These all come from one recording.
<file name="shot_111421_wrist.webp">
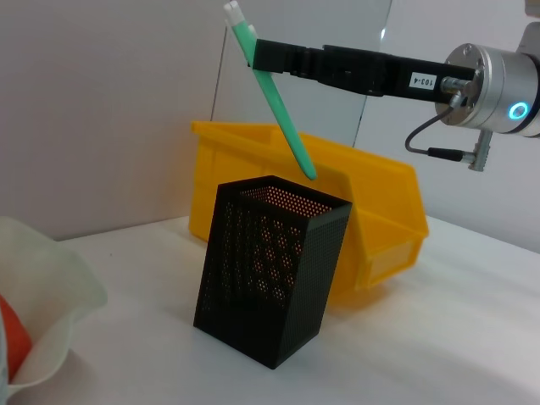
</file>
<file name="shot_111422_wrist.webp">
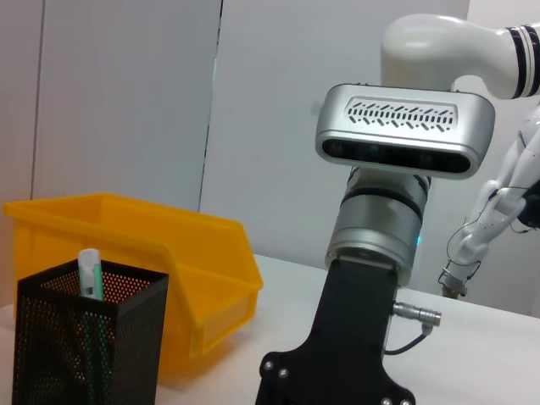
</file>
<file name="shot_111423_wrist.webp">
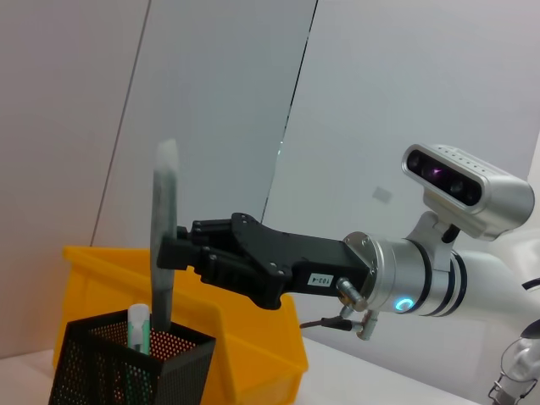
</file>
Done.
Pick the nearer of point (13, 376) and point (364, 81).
point (13, 376)
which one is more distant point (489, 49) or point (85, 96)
point (489, 49)
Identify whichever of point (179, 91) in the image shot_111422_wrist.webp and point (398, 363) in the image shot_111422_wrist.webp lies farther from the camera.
point (179, 91) in the image shot_111422_wrist.webp
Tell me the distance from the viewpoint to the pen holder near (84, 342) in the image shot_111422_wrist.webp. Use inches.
12.5 in
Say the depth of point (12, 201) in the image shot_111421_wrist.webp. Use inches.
16.6 in
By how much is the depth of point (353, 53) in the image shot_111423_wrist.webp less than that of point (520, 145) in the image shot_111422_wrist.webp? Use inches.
40.3 in
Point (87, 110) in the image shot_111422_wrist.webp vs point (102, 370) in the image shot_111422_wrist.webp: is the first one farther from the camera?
yes
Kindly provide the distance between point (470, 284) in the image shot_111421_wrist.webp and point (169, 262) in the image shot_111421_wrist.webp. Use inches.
13.2 in
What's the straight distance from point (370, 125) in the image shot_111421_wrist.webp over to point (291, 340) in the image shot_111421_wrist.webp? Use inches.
24.2 in
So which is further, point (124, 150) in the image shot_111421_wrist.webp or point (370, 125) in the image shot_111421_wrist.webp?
point (370, 125) in the image shot_111421_wrist.webp
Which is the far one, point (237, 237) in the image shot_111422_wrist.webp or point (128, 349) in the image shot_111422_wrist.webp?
point (237, 237) in the image shot_111422_wrist.webp
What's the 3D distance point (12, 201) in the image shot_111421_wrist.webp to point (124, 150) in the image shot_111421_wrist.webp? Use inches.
4.5 in
